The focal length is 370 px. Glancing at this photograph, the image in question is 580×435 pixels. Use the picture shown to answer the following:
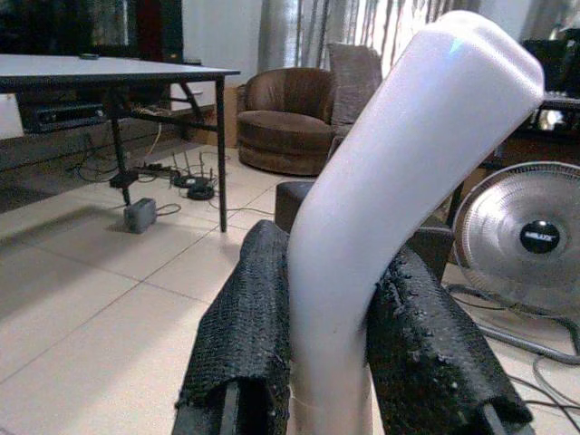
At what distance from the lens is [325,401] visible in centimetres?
8.2

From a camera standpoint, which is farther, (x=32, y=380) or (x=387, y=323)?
(x=32, y=380)

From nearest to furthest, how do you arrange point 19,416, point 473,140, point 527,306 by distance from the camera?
point 473,140 < point 19,416 < point 527,306

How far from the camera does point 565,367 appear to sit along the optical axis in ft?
2.997

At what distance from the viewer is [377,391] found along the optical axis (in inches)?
2.70

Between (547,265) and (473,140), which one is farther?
(547,265)

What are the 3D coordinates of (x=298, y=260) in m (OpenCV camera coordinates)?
(0.002, 0.010, 0.075)

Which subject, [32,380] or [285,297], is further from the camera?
[32,380]

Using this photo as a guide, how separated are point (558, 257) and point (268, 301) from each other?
3.690 feet

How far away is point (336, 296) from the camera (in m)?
0.072

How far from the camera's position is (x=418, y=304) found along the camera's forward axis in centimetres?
6.4

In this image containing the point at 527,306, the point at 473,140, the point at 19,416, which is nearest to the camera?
the point at 473,140

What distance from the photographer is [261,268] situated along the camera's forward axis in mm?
73

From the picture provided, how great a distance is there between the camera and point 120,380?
0.824m

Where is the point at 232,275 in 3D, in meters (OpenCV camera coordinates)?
(-0.012, 0.012, 0.074)

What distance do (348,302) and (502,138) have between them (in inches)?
1.65

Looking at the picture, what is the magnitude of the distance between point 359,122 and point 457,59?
0.79 inches

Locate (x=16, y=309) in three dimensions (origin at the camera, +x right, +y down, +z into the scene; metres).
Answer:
(-0.747, 0.260, 0.997)

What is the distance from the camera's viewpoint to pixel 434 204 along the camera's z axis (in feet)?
0.227

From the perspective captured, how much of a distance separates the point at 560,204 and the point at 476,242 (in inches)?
8.83

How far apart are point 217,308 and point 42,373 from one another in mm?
1004

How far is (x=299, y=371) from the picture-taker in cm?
8.1
